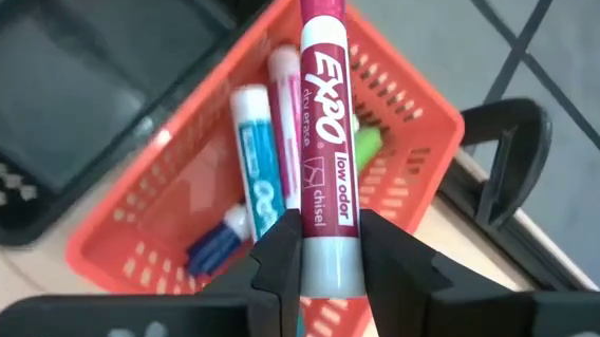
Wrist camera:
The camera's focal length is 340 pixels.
the depth at the magenta dry-erase marker located at <320, 129>? 10.3 centimeters
please estimate depth for the small orange plastic basket located at <422, 108> 18.1 centimeters
What's the 3D distance the black bin located at <63, 66> to the magenta dry-erase marker located at <320, 129>? 13.5 centimeters
Which is the closer of the two, point <123, 110> or point <508, 87>? Point <123, 110>
